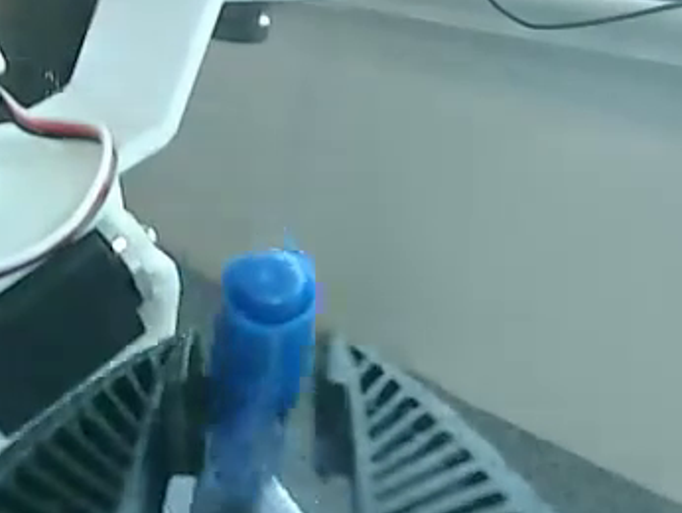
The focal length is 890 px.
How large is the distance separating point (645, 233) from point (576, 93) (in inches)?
3.24

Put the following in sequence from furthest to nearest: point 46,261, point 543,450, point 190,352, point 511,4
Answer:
point 543,450
point 511,4
point 46,261
point 190,352

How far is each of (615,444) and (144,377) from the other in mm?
454

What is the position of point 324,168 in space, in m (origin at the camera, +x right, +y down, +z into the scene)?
(-0.011, -0.060, 0.610)

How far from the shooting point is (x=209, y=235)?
0.698 meters

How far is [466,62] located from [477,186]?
74 millimetres

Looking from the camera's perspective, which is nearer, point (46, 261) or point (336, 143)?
point (46, 261)

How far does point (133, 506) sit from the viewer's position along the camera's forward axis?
9.7 centimetres

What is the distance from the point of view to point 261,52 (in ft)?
2.035

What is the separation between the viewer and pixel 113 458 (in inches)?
3.95

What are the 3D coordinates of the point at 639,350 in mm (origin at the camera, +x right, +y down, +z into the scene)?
(161, 50, 501)

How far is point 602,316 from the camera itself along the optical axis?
0.509m

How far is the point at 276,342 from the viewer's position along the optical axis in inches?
4.49

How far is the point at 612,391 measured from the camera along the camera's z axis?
1.697 ft

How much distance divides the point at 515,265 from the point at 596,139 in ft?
0.299

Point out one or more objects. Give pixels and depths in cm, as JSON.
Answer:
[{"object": "blue pen", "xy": [259, 306], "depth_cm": 11.2}]

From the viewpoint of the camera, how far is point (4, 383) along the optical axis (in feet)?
0.501

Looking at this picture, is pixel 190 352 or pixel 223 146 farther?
pixel 223 146
